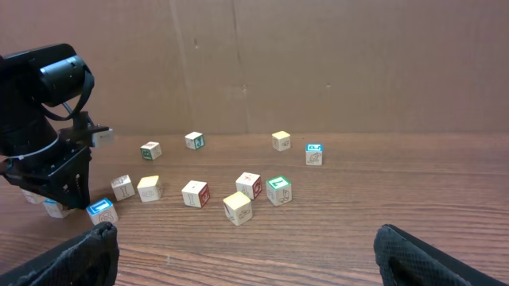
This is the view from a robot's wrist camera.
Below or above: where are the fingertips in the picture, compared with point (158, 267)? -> Above
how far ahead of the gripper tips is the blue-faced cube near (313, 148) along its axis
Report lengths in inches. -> 14.2 inches
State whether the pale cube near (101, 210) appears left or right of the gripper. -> Left
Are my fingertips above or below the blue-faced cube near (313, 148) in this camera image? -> Below
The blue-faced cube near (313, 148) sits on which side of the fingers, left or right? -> Right
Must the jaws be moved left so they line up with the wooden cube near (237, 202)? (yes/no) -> Yes
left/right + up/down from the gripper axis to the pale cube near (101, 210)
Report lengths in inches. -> Left 8.7 inches, down 6.9 inches
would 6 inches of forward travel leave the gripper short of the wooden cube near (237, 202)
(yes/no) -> Yes
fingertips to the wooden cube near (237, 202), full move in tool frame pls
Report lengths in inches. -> Left 0.9 inches, down 6.2 inches, forward 8.8 inches
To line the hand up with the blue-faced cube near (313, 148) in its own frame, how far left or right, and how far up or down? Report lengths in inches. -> Right 4.4 inches, down 5.4 inches
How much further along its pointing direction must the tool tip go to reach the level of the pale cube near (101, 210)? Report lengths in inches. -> 8.8 inches
